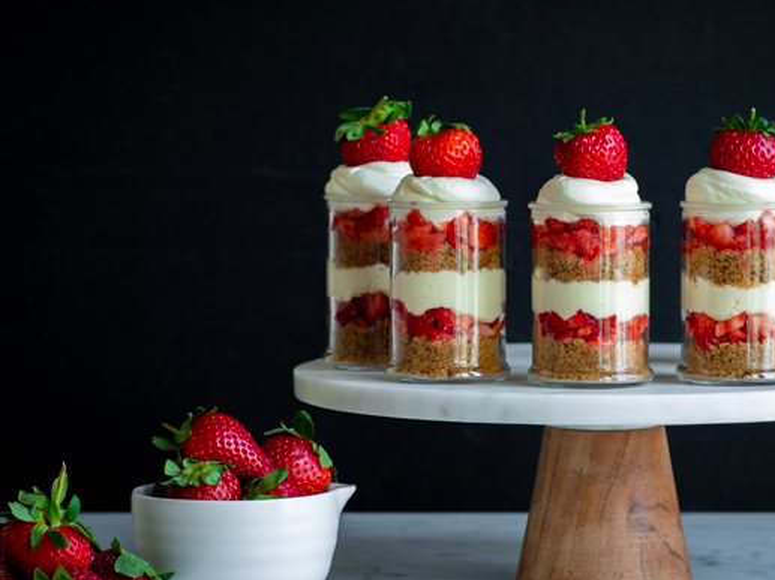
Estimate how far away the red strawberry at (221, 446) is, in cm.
109.5
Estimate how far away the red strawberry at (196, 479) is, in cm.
108.0
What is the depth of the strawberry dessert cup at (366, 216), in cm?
117.3
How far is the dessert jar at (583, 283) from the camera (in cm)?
109.6
